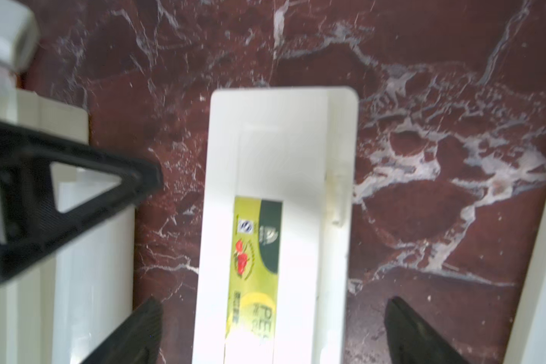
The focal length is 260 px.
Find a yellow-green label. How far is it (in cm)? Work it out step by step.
Location: (256, 226)
Edges: (228, 296), (276, 299)
Span in the image = sqrt((276 - 228)^2 + (299 - 296)^2) = 48 px
Real span ≈ 3.0 cm
Distance = focal length * real span / span in the image = 260 * 3.0 / 48 = 16.2 cm
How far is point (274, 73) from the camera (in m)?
0.249
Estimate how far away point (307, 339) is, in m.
0.144
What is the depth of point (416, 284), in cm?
20.2
